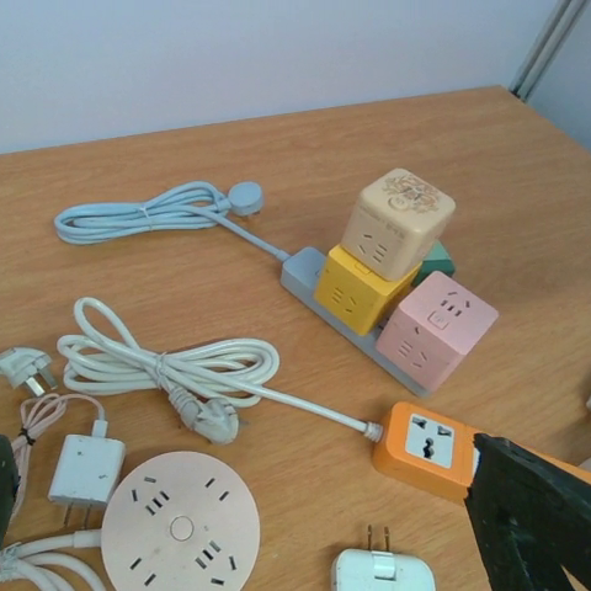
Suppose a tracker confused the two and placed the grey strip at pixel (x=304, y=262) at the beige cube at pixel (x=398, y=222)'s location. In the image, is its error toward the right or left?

Right

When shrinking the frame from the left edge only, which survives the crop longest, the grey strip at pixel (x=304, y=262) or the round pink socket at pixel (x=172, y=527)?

The grey strip

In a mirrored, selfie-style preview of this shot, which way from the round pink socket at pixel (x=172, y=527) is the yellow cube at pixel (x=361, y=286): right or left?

Left

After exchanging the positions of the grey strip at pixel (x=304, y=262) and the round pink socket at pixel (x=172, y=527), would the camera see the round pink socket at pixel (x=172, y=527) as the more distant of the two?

Yes

